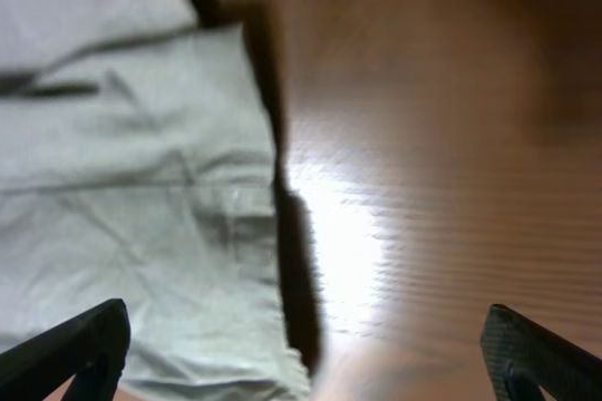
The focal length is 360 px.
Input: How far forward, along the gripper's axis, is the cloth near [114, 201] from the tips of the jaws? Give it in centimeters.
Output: 10.2
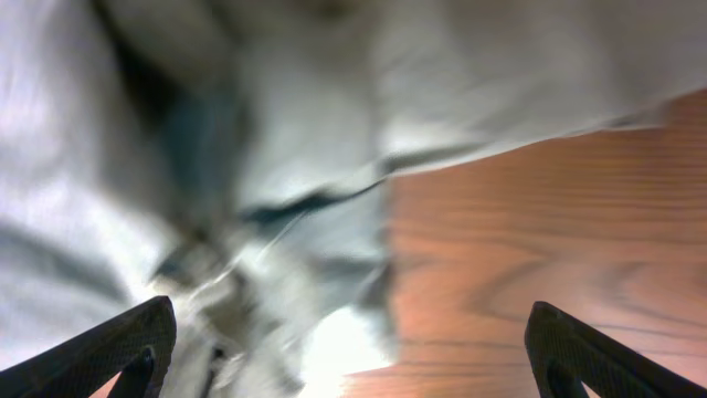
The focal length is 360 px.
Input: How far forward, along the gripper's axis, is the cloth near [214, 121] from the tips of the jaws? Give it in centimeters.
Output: 10.9
